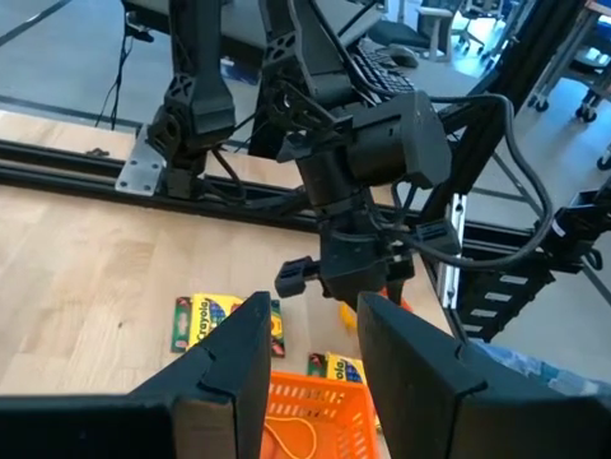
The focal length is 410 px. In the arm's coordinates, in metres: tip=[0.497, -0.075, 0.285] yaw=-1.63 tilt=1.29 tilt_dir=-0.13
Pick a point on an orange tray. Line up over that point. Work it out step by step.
Orange tray: pixel (331, 403)
Where the gripper would land: below the image
Error right in the image ~ 0.100 m
Error up in the image ~ 0.129 m
Image right, in the arm's axes = (cos(yaw), sin(yaw)) = (cos(-1.63), sin(-1.63)) = (-0.059, -0.998)
Image up, in the arm's axes = (-sin(yaw), cos(yaw)) = (0.998, -0.059)
Move = error right * image right + error up * image up = 0.100 * (-0.059, -0.998) + 0.129 * (0.998, -0.059) = (0.123, -0.107) m
Target = tip + move = (0.497, -0.075) + (0.123, -0.107) = (0.620, -0.182) m
Distance to move = sqrt(0.123**2 + (-0.107)**2) = 0.163 m
Lined up before moving (within 0.02 m)? 0.163 >= 0.02, so no
